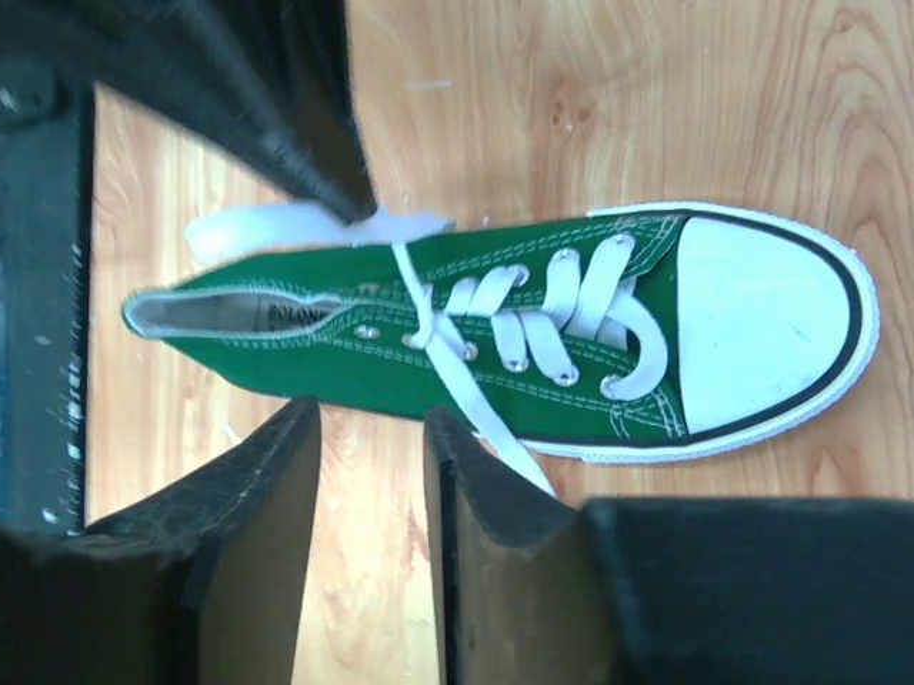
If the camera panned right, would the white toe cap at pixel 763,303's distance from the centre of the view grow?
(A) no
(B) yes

A

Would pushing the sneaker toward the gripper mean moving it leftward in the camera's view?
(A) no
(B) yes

B

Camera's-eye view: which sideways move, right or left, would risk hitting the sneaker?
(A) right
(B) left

A

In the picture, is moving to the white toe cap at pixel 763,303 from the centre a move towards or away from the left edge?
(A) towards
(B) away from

B

